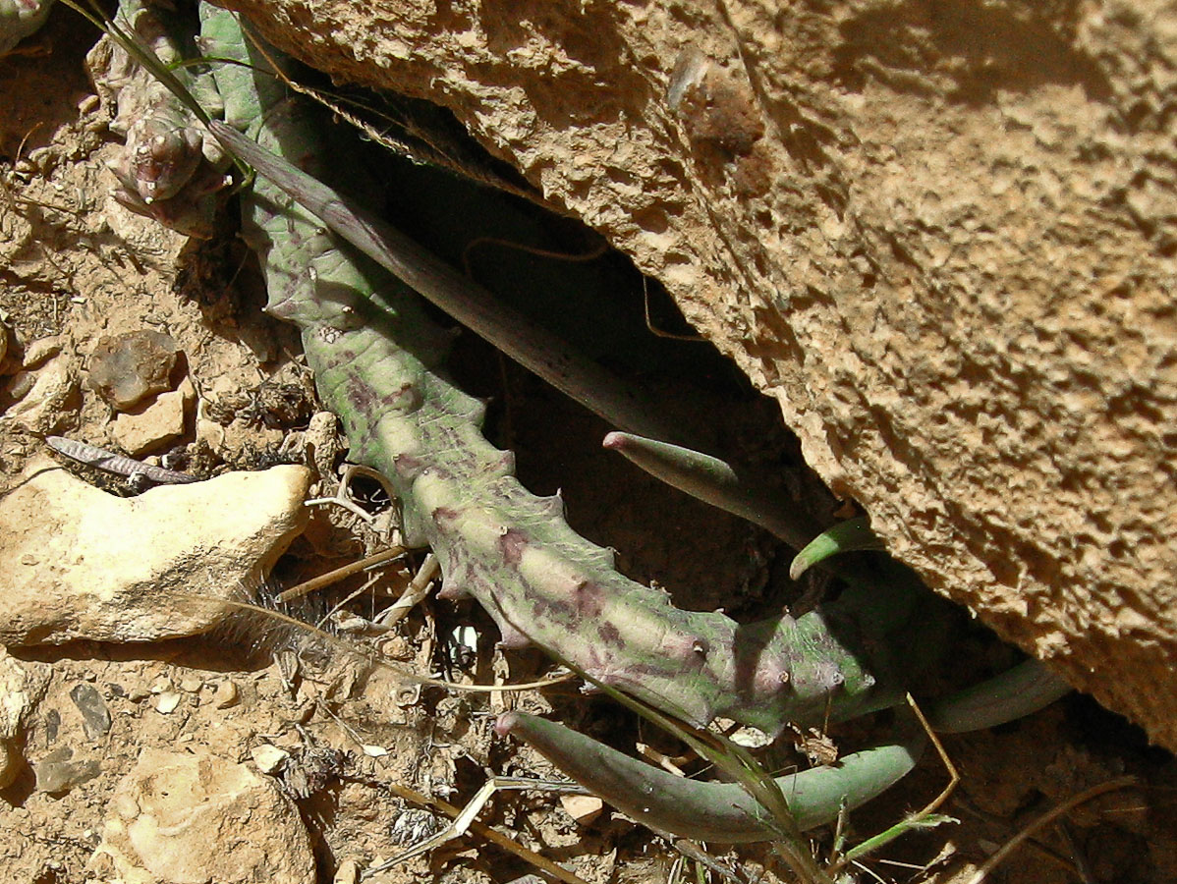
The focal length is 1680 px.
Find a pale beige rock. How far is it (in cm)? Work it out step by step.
Location: (154, 421)
Edge pixels: (119, 446), (196, 393)
Apparent span = sqrt((196 - 119)^2 + (446 - 393)^2) = 93 px
True span: about 1.5 cm
Depth = focal length * true span / apparent span = 1680 * 1.5 / 93 = 27.1 cm
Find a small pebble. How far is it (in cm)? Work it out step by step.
Location: (132, 366)
Edge pixels: (89, 385), (177, 346)
Apparent span = sqrt((177 - 89)^2 + (385 - 346)^2) = 96 px
True span: about 1.5 cm
Depth = focal length * true span / apparent span = 1680 * 1.5 / 96 = 26.2 cm
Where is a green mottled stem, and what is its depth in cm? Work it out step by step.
Location: (528, 528)
Edge pixels: (226, 142), (814, 722)
Apparent span = sqrt((814 - 226)^2 + (722 - 142)^2) = 826 px
True span: about 11.4 cm
Depth = focal length * true span / apparent span = 1680 * 11.4 / 826 = 23.2 cm
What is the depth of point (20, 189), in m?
0.281
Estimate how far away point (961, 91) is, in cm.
17.0
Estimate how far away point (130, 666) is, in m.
0.255
